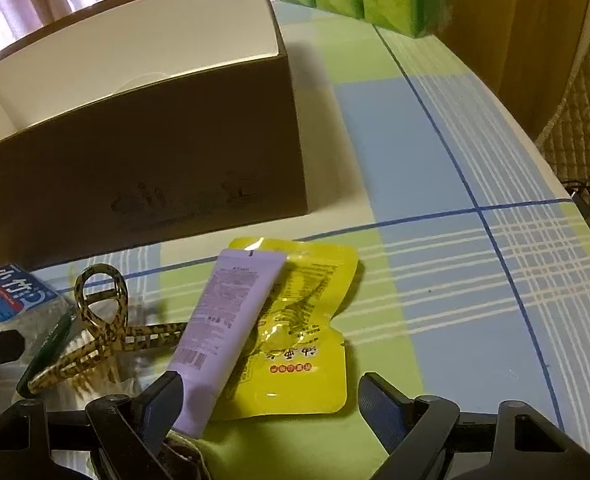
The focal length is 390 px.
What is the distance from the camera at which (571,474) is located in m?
0.049

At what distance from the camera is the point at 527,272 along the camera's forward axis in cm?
22.3

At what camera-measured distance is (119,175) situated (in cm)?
21.1

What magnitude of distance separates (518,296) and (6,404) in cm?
35.2

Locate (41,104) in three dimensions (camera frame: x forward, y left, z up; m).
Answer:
(0.391, 0.309, 0.180)

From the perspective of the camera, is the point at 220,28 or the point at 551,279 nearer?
the point at 551,279

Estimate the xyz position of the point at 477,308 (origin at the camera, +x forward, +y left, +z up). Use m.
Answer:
(0.213, -0.110, -0.038)

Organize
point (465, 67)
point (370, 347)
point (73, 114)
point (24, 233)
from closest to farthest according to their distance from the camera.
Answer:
point (73, 114), point (370, 347), point (24, 233), point (465, 67)

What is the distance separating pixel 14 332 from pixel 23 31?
1470 mm

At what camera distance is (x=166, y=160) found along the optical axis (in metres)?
0.210

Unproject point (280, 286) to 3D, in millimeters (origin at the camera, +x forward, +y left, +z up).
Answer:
(218, 8, -26)

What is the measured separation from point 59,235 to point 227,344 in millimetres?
156

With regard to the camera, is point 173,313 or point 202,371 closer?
point 202,371

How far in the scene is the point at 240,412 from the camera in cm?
17.8

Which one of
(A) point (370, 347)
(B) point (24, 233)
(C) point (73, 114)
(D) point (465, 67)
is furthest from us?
(D) point (465, 67)

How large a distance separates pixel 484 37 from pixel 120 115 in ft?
2.339

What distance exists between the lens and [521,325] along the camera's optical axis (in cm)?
20.2

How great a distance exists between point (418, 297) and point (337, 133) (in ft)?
0.514

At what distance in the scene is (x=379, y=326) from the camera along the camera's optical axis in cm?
21.4

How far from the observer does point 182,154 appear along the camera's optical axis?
0.208 m

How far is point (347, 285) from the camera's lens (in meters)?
0.220

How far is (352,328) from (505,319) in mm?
95
